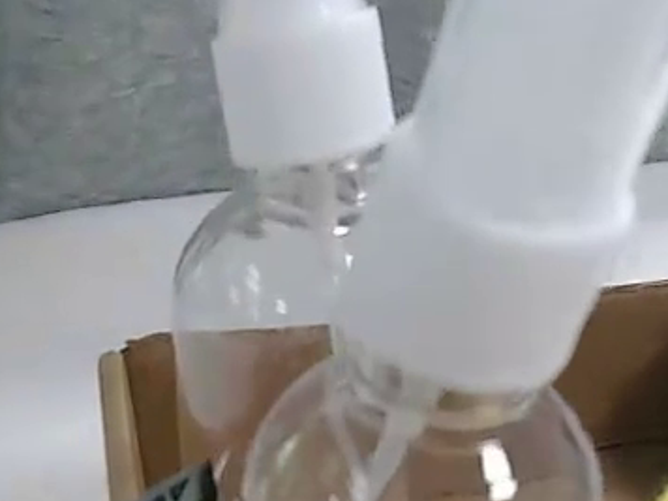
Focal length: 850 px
[request] How far off is the surface at (156, 218) from whoever took this picture?
a. 557 millimeters
b. 216 millimeters
c. 347 millimeters
[reply] c
[request] Give the depth of the surface at (60, 443) relative to the camera.
a. 1858 millimeters
b. 233 millimeters
c. 930 millimeters
d. 465 millimeters
[reply] b
[request] Along the viewing direction, how far away is the surface at (64, 196)?
a. 358 millimeters
b. 186 millimeters
[reply] a
[request] What's the z-distance of the surface at (6, 8) from the camera?
a. 222 millimeters
b. 316 millimeters
[reply] b
[request] What's the camera depth reading for the surface at (100, 188)?
a. 177 millimeters
b. 359 millimeters
[reply] b
[request] Estimate the camera's range to the surface at (415, 6).
a. 192 millimeters
b. 346 millimeters
[reply] b
[request] The surface at (117, 205) closer than 520 millimeters to the lens?
a. Yes
b. No
[reply] a
